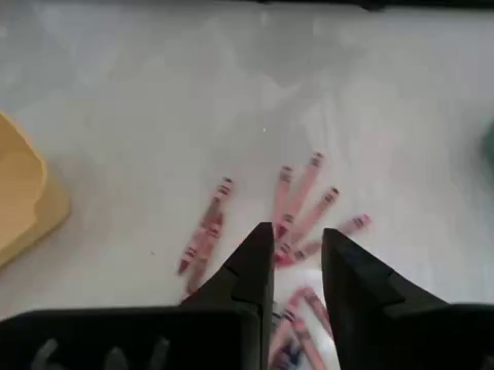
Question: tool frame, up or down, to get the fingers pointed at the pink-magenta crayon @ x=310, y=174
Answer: down

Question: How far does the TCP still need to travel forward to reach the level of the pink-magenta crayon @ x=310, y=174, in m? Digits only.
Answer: 0.223

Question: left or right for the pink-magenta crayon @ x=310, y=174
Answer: right

